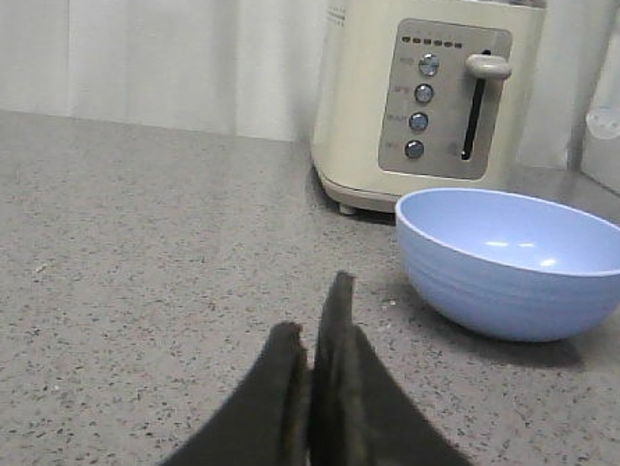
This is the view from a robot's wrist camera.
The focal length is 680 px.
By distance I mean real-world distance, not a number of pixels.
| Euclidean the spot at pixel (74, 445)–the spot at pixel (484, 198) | 11.3 inches. |
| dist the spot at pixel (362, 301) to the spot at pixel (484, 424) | 4.7 inches. |
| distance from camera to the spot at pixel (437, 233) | 16.6 inches. |
